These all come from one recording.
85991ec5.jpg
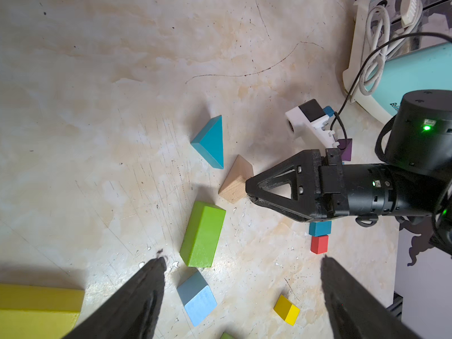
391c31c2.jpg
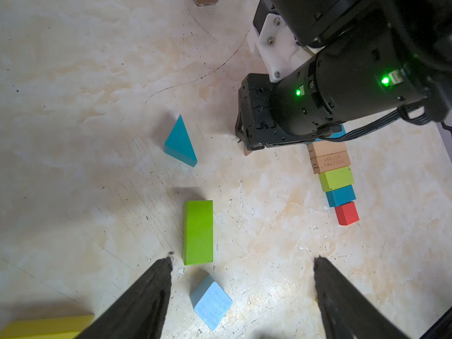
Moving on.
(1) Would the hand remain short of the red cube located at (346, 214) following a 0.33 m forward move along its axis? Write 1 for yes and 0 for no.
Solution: 0
